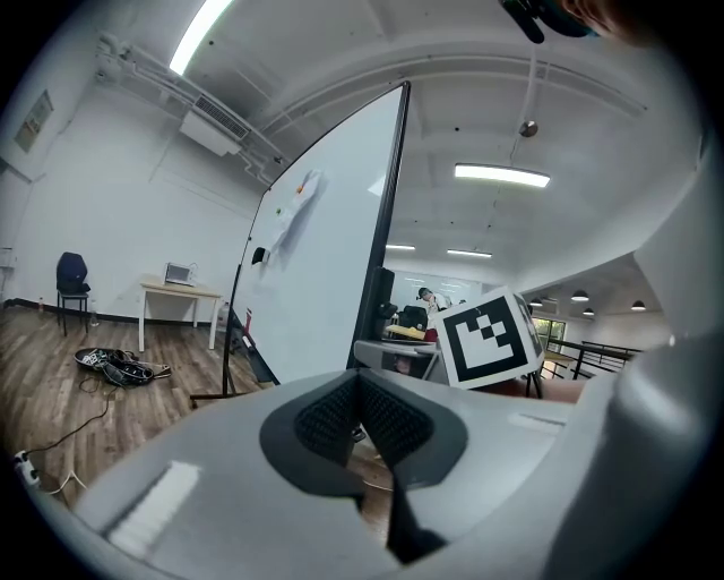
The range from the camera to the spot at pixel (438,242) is 5696 mm.
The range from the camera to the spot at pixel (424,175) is 2798 mm.
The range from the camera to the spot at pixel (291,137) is 2301 mm.
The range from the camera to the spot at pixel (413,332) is 2893 mm.
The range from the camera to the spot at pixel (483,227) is 3890 mm.
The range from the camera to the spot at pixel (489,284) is 4727 mm.
